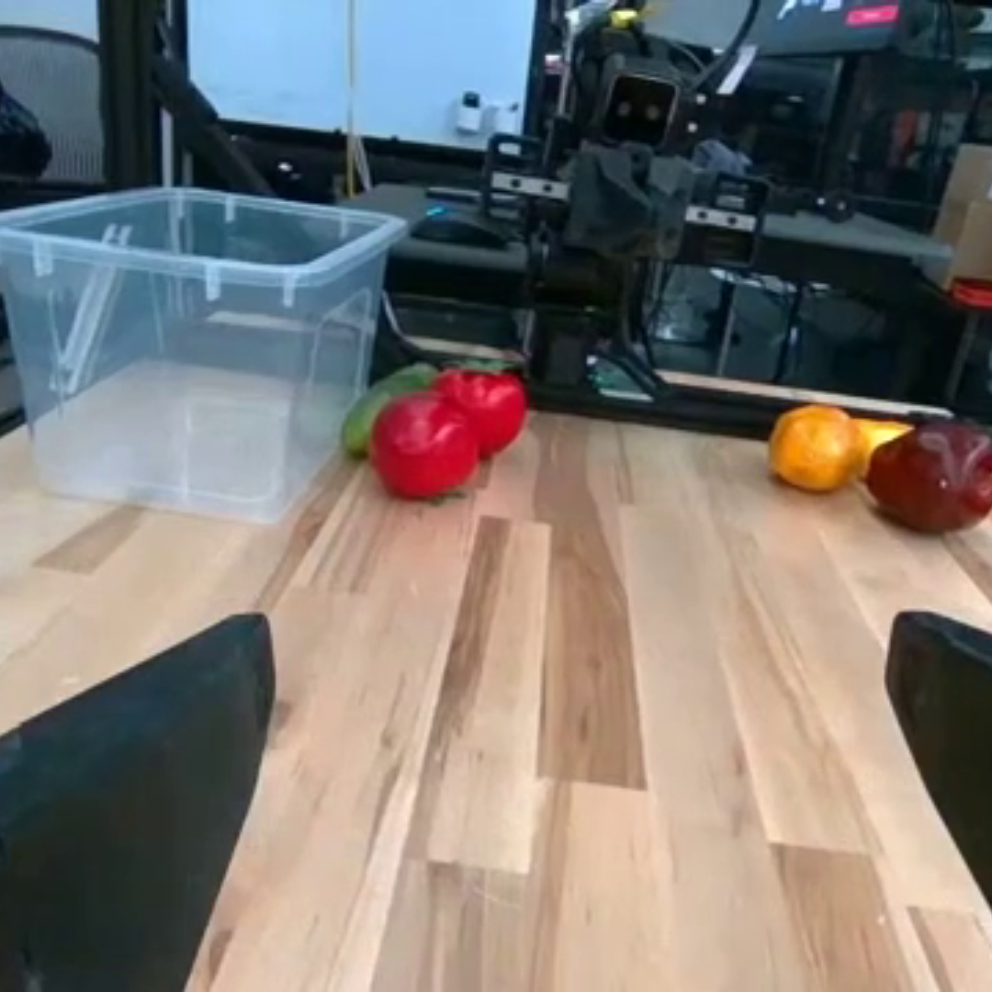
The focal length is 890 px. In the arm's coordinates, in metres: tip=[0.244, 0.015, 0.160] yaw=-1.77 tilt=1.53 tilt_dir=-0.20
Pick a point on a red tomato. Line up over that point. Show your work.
Red tomato: pixel (425, 439)
Spot straight below the gripper: below the image
Offset right in the image ~ -0.050 m
Offset up in the image ~ 0.416 m
Image right, in the arm's axes = (cos(yaw), sin(yaw)) = (cos(-1.77), sin(-1.77)) = (-0.198, -0.980)
Image up, in the arm's axes = (-sin(yaw), cos(yaw)) = (0.980, -0.198)
Move = offset right * image right + offset up * image up = -0.050 * (-0.198, -0.980) + 0.416 * (0.980, -0.198) = (0.418, -0.033) m
Target = tip + move = (0.244, 0.015) + (0.418, -0.033) = (0.662, -0.018) m
Distance to move = sqrt(0.418**2 + (-0.033)**2) = 0.419 m
Lined up to begin with (within 0.02 m)? 0.419 >= 0.02, so no
